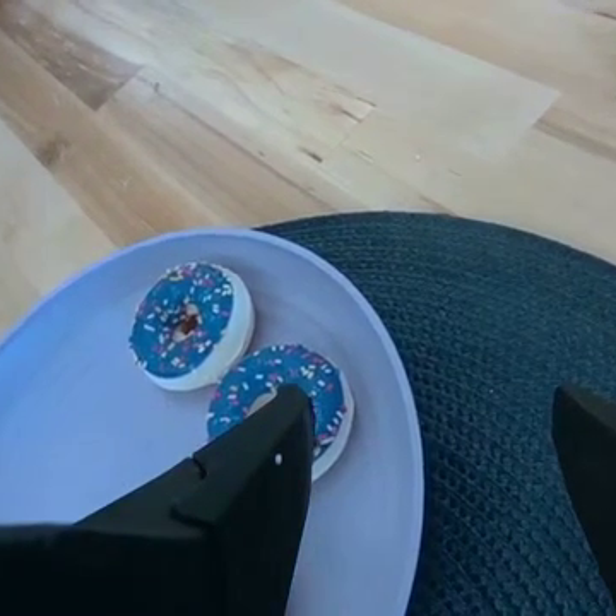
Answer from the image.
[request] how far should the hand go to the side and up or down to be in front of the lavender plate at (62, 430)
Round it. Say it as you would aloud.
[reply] fourteen centimetres left and seven centimetres down
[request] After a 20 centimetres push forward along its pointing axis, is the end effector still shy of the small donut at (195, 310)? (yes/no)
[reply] no
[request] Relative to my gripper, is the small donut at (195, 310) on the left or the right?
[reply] left
